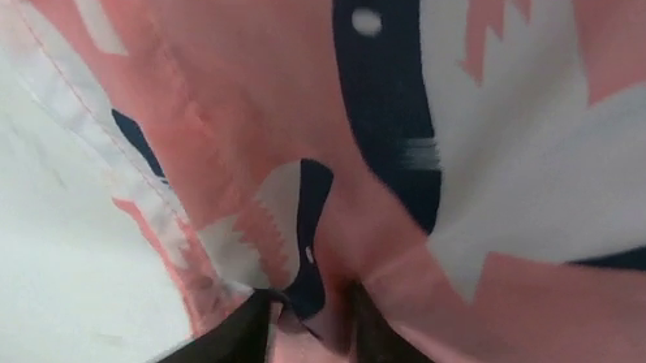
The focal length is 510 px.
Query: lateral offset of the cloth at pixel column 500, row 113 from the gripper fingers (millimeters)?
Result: Estimate: 39 millimeters right.
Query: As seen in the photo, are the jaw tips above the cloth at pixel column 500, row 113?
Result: No.
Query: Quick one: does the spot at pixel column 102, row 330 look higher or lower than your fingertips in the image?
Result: The spot at pixel column 102, row 330 is lower in the image.
